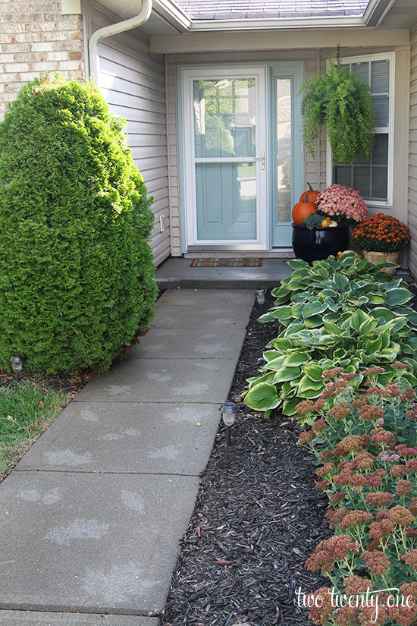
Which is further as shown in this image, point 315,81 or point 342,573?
point 315,81

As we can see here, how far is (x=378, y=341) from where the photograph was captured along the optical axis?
3.75 meters

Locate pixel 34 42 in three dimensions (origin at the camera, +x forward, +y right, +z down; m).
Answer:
(4.85, -1.31, -2.04)

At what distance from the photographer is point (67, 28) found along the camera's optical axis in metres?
4.79

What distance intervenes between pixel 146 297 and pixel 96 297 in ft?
1.89

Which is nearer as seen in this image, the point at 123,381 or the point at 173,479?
the point at 173,479

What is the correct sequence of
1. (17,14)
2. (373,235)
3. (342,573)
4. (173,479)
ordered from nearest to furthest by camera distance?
1. (342,573)
2. (173,479)
3. (17,14)
4. (373,235)

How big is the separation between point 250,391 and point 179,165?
484 centimetres

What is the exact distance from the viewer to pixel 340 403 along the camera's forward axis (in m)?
2.79

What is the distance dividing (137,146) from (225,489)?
441 centimetres

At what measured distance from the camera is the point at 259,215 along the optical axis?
26.2 feet

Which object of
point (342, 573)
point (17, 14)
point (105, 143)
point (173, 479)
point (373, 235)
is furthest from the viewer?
point (373, 235)

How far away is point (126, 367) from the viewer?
15.1 ft

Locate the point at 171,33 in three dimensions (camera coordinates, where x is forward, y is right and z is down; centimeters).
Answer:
(698, -40, -302)

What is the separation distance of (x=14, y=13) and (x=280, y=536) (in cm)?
425

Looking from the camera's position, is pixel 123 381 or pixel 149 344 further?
pixel 149 344

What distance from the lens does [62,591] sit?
229 cm

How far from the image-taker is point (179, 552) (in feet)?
8.23

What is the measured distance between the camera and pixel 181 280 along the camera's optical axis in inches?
276

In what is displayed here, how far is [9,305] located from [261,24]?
4.26 m

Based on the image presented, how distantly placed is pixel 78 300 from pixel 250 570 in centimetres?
218

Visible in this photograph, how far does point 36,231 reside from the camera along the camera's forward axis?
3938 mm

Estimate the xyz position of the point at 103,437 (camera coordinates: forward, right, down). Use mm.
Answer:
(3523, -574, 680)
